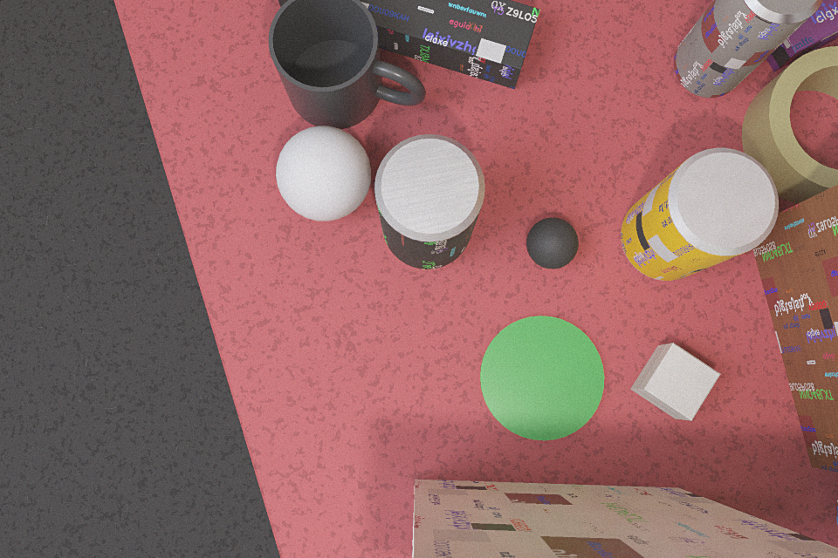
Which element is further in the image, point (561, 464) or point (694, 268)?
point (561, 464)

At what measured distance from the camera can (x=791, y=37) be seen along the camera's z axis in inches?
23.05

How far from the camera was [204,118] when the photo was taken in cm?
61.4

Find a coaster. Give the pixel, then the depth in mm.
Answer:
(542,377), 585 mm

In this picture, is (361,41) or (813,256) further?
(361,41)

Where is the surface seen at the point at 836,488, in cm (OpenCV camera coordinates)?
(29.7, 14.9, 57.9)

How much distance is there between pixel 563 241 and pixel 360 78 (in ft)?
0.58

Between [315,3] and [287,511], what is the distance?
35.5 centimetres

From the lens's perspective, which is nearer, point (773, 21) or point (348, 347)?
point (773, 21)

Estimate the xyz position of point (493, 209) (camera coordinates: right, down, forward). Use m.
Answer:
(0.056, -0.052, 0.605)

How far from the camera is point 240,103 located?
2.019ft

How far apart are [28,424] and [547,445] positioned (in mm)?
976

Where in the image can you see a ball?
[552,243]

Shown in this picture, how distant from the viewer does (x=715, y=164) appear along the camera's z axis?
0.48 meters

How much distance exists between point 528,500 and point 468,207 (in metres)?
0.18

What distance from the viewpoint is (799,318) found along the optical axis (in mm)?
553

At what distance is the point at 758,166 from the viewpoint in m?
0.48

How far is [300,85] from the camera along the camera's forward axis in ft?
1.75

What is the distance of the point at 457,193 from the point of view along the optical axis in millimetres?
482
